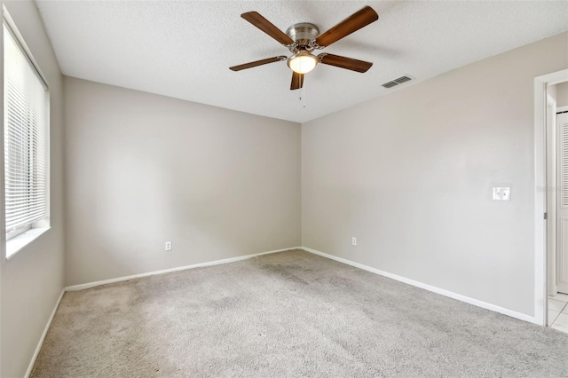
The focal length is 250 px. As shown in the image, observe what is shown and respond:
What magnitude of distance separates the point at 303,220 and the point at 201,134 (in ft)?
7.90

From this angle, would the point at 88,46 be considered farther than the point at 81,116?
No

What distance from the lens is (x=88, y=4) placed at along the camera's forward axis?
1785 millimetres

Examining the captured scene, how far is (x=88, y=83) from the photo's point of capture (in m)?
3.02

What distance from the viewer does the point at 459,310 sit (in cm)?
245

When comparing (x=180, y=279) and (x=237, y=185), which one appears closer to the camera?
(x=180, y=279)

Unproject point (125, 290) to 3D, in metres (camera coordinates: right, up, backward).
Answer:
(-1.82, -1.17, -2.90)

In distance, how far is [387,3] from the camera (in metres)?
1.77

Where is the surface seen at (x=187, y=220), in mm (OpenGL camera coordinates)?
(-1402, -459, -3678)

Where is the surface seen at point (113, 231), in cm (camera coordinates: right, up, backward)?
(-213, -53, -315)

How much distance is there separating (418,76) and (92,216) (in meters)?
4.16

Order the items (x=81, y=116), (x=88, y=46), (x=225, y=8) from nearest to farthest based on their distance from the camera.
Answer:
(x=225, y=8) → (x=88, y=46) → (x=81, y=116)

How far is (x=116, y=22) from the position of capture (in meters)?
1.97

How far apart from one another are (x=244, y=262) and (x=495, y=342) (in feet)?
10.1

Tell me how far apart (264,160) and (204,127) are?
116cm

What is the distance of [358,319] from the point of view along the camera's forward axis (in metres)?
2.26

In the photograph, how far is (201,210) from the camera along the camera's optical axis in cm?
379

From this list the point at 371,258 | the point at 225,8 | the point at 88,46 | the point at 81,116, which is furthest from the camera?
the point at 371,258

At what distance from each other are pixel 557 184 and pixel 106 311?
5.04 m

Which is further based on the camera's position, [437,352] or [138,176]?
[138,176]

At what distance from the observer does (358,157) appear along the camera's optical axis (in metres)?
3.80

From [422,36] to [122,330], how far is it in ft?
11.5

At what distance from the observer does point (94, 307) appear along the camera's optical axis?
2504 millimetres
